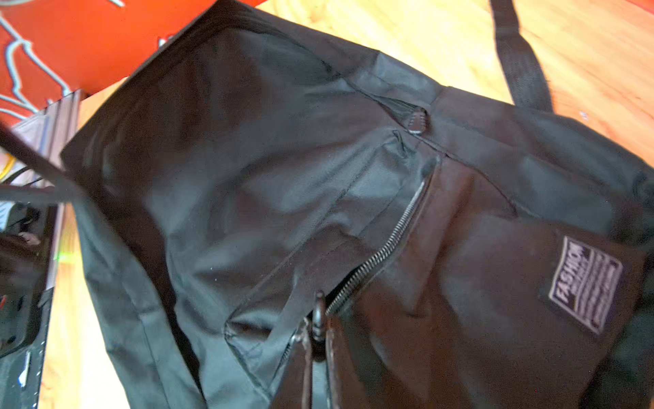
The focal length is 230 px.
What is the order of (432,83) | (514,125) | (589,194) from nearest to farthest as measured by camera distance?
(589,194) → (514,125) → (432,83)

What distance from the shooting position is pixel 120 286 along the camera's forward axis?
23.0 cm

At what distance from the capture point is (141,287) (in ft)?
0.721

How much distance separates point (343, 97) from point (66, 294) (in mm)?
380

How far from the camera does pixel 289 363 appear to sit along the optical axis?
0.069 metres

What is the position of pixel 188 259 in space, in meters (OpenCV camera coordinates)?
(-0.128, 0.056, 0.222)

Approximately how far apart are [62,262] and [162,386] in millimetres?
219

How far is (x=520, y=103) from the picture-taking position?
22.5 centimetres

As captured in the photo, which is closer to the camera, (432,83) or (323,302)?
(323,302)

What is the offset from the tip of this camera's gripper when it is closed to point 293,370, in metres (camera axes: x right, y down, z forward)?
(-0.007, -0.004, -0.029)

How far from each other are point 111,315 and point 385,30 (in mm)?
443

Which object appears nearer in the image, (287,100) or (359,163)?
(359,163)

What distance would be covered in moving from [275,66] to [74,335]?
13.81 inches

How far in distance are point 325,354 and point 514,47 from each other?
346mm

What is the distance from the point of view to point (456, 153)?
0.671 feet

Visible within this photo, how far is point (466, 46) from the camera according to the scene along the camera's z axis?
0.882ft

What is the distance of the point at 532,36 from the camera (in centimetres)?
25.4

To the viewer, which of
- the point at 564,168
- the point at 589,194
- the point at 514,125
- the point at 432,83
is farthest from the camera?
the point at 432,83

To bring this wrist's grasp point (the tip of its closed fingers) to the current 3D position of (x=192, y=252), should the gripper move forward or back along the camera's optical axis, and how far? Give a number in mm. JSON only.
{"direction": "forward", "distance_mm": 129}

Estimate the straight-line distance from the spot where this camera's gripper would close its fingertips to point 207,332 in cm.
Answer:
13.8

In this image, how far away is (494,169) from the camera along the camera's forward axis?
0.193 metres

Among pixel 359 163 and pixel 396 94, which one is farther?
pixel 396 94

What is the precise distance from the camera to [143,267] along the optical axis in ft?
0.743

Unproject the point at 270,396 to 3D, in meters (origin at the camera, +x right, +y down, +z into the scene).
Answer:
(-0.034, 0.124, 0.152)

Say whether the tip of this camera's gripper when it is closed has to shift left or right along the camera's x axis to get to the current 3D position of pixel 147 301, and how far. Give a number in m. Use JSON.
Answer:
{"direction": "left", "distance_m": 0.162}

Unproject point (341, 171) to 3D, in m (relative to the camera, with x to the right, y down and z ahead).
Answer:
(0.019, -0.024, 0.220)

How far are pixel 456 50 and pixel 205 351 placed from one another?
384 millimetres
